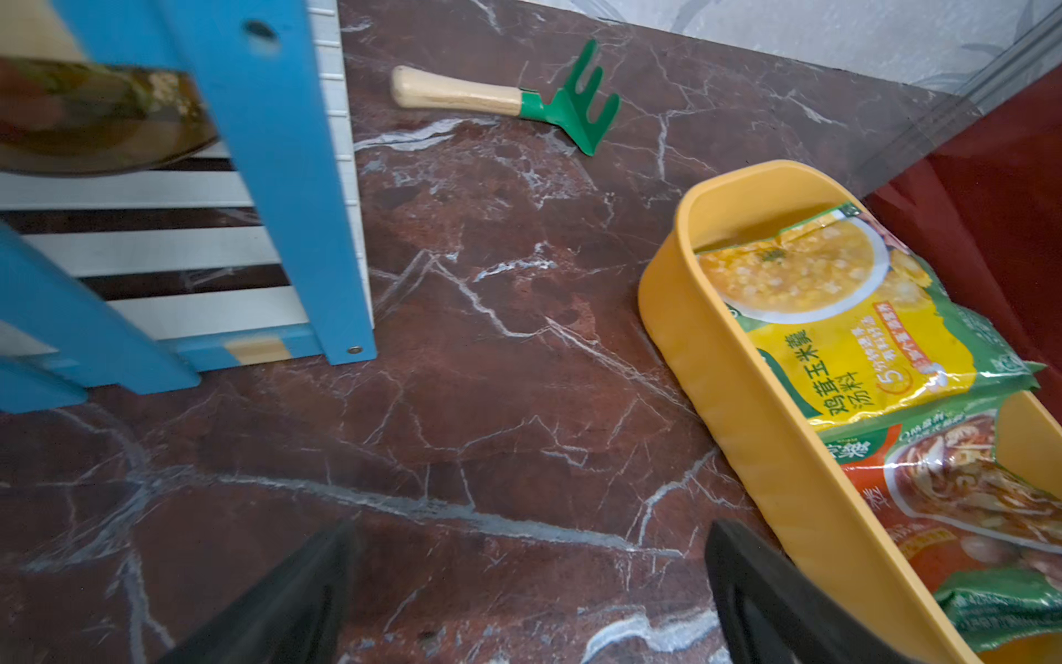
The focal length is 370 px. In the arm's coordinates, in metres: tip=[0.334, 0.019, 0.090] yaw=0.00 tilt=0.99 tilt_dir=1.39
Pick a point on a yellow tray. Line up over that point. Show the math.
Yellow tray: pixel (746, 203)
Spot straight below the gripper: (482, 542)
Error right in the picture ≈ 0.158 m
Error up in the picture ≈ 0.183 m
Picture right, in the arm's axes = (cos(yaw), sin(yaw)) = (cos(0.00), sin(0.00)) = (1.000, 0.000)
Picture up, in the arm's axes = (-sin(yaw), cos(yaw)) = (0.000, 1.000)
Move = error right * picture right + error up * picture up = 0.158 * (1.000, 0.000) + 0.183 * (0.000, 1.000) = (0.158, 0.183) m
Target = tip + move = (0.334, 0.019) + (0.158, 0.183) = (0.492, 0.202) m
Distance to move = sqrt(0.158^2 + 0.183^2) = 0.242 m
Already lined up (within 0.02 m)? 0.242 >= 0.02, so no
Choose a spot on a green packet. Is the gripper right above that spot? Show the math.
Green packet: pixel (935, 460)
Spot straight below the gripper: (482, 542)
Error right in the picture ≈ 0.265 m
Error up in the picture ≈ 0.039 m
Picture right, in the arm's axes = (cos(yaw), sin(yaw)) = (cos(0.00), sin(0.00)) = (1.000, 0.000)
Picture up, in the arm's axes = (-sin(yaw), cos(yaw)) = (0.000, 1.000)
Move = error right * picture right + error up * picture up = 0.265 * (1.000, 0.000) + 0.039 * (0.000, 1.000) = (0.265, 0.039) m
Target = tip + move = (0.334, 0.019) + (0.265, 0.039) = (0.599, 0.058) m
Distance to move = sqrt(0.265^2 + 0.039^2) = 0.268 m
Lined up (within 0.02 m)? 0.268 >= 0.02, so no
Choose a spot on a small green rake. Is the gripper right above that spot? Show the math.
Small green rake: pixel (418, 88)
Spot straight below the gripper: (482, 542)
Error right in the picture ≈ -0.059 m
Error up in the picture ≈ 0.240 m
Picture right, in the arm's axes = (cos(yaw), sin(yaw)) = (cos(0.00), sin(0.00)) = (1.000, 0.000)
Picture up, in the arm's axes = (-sin(yaw), cos(yaw)) = (0.000, 1.000)
Move = error right * picture right + error up * picture up = -0.059 * (1.000, 0.000) + 0.240 * (0.000, 1.000) = (-0.059, 0.240) m
Target = tip + move = (0.334, 0.019) + (-0.059, 0.240) = (0.275, 0.259) m
Distance to move = sqrt((-0.059)^2 + 0.240^2) = 0.247 m
Lined up (within 0.02 m)? 0.247 >= 0.02, so no
